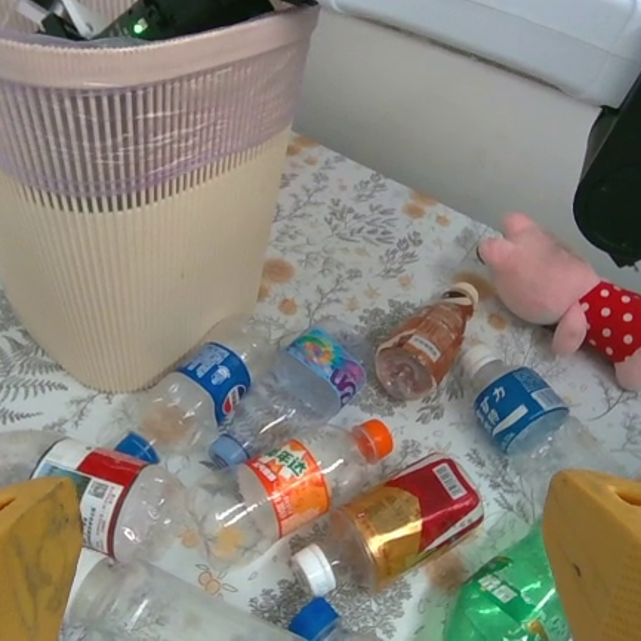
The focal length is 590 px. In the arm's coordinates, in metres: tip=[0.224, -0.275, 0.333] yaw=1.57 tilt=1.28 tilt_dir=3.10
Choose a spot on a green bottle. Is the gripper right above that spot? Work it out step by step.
Green bottle: at (508, 603)
Spot straight below the gripper: below the picture
Offset right in the picture ≈ 0.154 m
Offset up in the picture ≈ 0.085 m
Picture right, in the arm's axes = (cos(yaw), sin(yaw)) = (cos(1.57), sin(1.57)) = (0.001, 1.000)
Picture up, in the arm's axes = (-sin(yaw), cos(yaw)) = (-1.000, 0.001)
Move = offset right × picture right + offset up × picture up = 0.154 × (0.001, 1.000) + 0.085 × (-1.000, 0.001) = (-0.085, 0.154) m
New position = tip + move = (0.224, -0.275) + (-0.085, 0.154) = (0.139, -0.121) m
Length of the move = √((-0.085)² + 0.154²) = 0.176 m
Lined up (within 0.02 m)? 0.176 ≥ 0.02, so no
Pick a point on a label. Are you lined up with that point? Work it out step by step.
Label: at (287, 471)
Spot straight below the gripper: below the picture
Offset right in the picture ≈ 0.017 m
Offset up in the picture ≈ 0.161 m
Picture right, in the arm's axes = (cos(yaw), sin(yaw)) = (cos(1.57), sin(1.57)) = (0.001, 1.000)
Picture up, in the arm's axes = (-sin(yaw), cos(yaw)) = (-1.000, 0.001)
Move = offset right × picture right + offset up × picture up = 0.017 × (0.001, 1.000) + 0.161 × (-1.000, 0.001) = (-0.161, 0.017) m
New position = tip + move = (0.224, -0.275) + (-0.161, 0.017) = (0.063, -0.258) m
Length of the move = √((-0.161)² + 0.017²) = 0.162 m
Lined up (within 0.02 m)? 0.162 ≥ 0.02, so no
